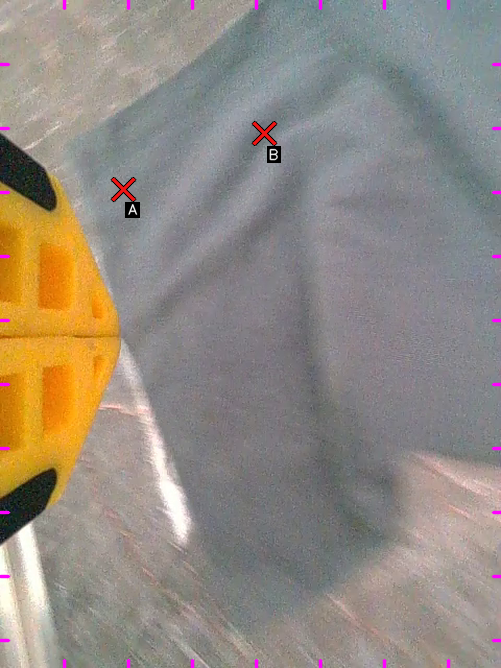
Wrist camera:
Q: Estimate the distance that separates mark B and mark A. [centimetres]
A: 6.6cm
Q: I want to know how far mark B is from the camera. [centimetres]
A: 17.1cm
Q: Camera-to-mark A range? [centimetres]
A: 17.9cm
